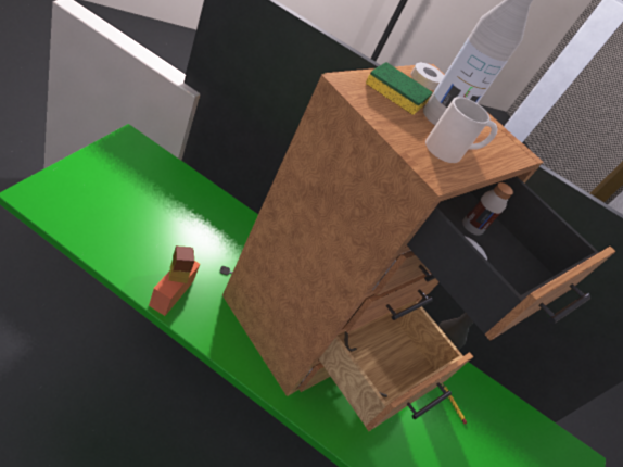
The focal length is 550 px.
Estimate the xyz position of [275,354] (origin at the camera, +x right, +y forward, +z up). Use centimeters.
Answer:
(-8.8, 132.6, -29.0)

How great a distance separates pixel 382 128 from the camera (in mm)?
940

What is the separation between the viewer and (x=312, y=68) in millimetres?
1692

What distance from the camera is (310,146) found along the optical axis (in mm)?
1054

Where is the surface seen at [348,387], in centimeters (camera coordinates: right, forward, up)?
(7.9, 119.1, -32.8)

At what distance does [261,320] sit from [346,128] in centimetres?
56.9

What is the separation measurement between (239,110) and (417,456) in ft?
3.988

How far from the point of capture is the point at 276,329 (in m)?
1.296

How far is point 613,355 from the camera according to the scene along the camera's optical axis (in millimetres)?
1748

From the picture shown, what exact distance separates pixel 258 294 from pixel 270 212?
0.748 ft

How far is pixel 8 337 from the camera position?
82.39 inches

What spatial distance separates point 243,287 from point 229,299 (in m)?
0.089

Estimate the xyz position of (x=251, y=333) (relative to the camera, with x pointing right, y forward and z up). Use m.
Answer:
(-0.153, 1.387, -0.253)

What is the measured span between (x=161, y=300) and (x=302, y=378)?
38.4cm

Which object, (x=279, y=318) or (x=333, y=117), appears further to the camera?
(x=279, y=318)

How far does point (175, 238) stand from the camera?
151.8 cm

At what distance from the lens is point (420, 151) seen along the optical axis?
3.070 ft

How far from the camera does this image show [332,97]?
981 mm

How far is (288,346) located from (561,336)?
0.986 m
